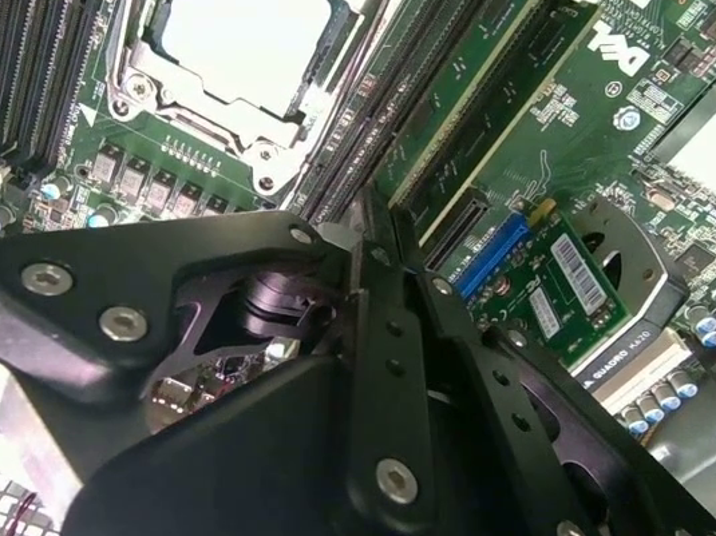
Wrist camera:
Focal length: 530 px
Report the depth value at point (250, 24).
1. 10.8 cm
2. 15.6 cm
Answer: 2.
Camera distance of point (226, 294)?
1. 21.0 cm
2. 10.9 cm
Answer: 2.
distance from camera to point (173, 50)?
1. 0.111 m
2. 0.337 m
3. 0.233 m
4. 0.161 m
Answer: 4.
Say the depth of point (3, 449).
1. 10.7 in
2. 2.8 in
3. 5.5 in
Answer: 2.
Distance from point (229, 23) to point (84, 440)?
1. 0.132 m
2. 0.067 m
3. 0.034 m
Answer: 1.
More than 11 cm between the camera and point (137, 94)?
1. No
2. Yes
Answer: 2.
